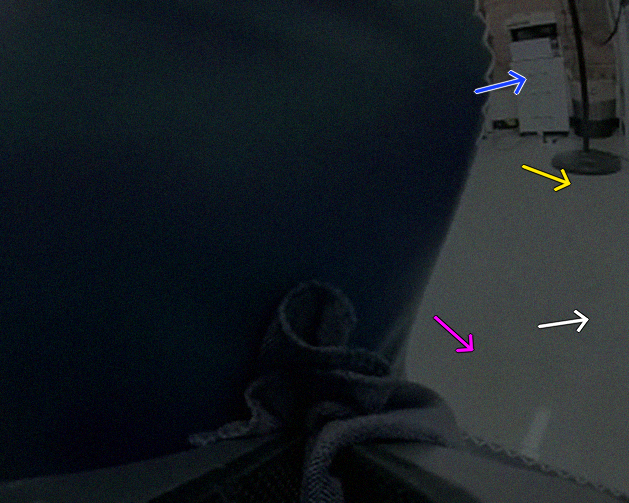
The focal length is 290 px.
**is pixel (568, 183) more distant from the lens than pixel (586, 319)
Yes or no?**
Yes.

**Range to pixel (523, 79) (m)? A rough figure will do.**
1.79

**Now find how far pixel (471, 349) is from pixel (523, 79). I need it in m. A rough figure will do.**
2.25

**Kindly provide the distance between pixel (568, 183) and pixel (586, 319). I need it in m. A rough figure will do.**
1.00

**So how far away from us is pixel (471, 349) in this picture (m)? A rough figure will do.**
0.73

